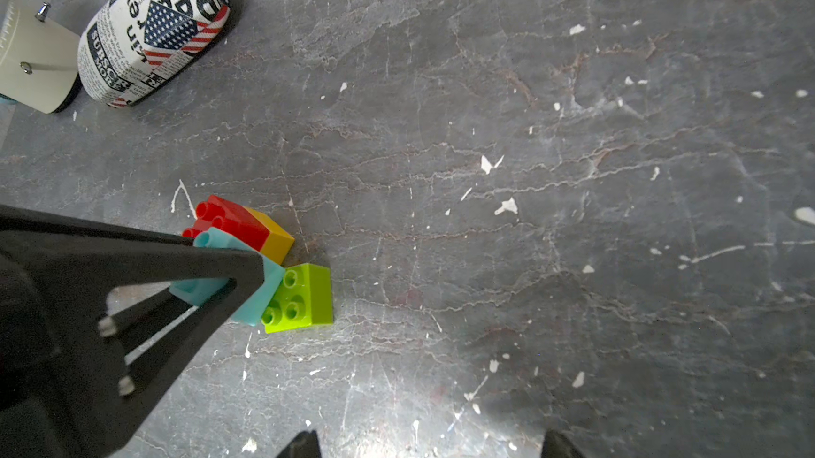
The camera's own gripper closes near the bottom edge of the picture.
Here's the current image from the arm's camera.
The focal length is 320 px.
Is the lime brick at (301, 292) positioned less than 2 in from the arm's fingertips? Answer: no
